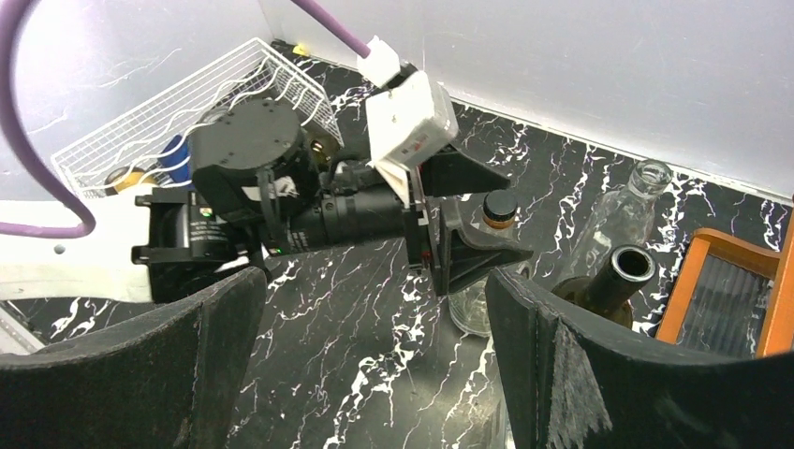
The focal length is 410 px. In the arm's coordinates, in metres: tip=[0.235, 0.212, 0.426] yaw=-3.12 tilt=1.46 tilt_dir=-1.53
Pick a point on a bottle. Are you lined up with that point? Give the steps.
Bottle: pixel (500, 205)
Where the gripper would land if lowered vertically: (434, 428)
Error right in the image ≈ 0.078 m
Error up in the image ≈ 0.139 m
Image right, in the arm's axes = (cos(yaw), sin(yaw)) = (cos(-3.12), sin(-3.12)) = (-1.000, -0.022)
Image up, in the arm's axes = (-sin(yaw), cos(yaw)) = (0.022, -1.000)
Move = error right × image right + error up × image up = 0.078 × (-1.000, -0.022) + 0.139 × (0.022, -1.000) = (-0.075, -0.141) m
Target = tip + move = (0.235, 0.212) + (-0.075, -0.141) = (0.160, 0.071) m
Distance to move = √((-0.075)² + (-0.141)²) = 0.160 m
Lined up (within 0.02 m)? 0.160 ≥ 0.02, so no
